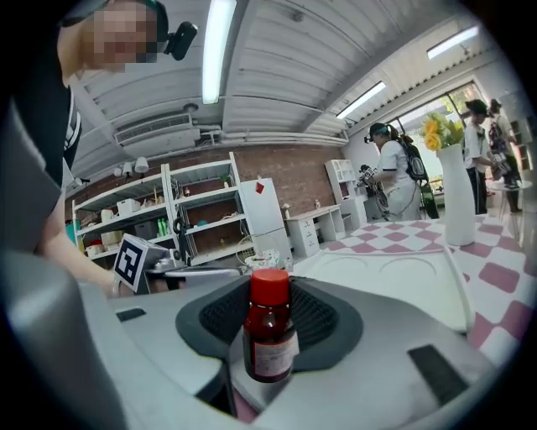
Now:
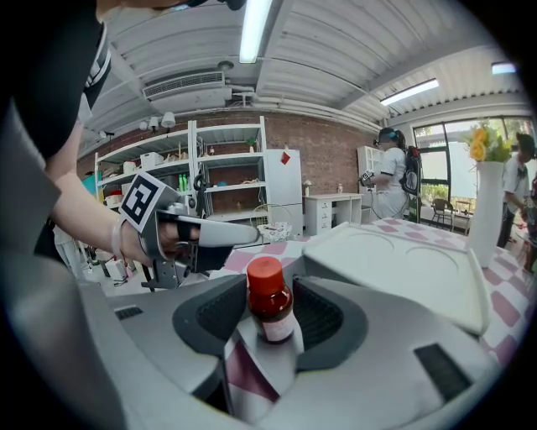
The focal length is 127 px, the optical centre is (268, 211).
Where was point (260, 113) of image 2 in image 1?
[229, 149]
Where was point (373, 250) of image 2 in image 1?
[349, 274]
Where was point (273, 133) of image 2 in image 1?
[244, 166]
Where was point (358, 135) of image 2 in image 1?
[323, 151]
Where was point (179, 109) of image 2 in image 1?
[152, 153]
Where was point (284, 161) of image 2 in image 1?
[259, 191]
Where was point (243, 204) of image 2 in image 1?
[227, 239]
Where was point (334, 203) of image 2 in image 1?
[315, 219]
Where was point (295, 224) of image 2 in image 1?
[282, 249]
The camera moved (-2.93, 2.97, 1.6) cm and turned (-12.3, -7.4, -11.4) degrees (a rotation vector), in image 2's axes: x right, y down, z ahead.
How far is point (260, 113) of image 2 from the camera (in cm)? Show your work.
In image 1: (229, 149)
Lens distortion: too large to triangulate
Depth by eye ≈ 228.8 cm
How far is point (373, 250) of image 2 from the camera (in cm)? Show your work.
In image 1: (349, 274)
Lens distortion: too large to triangulate
Depth by eye ≈ 15.6 cm
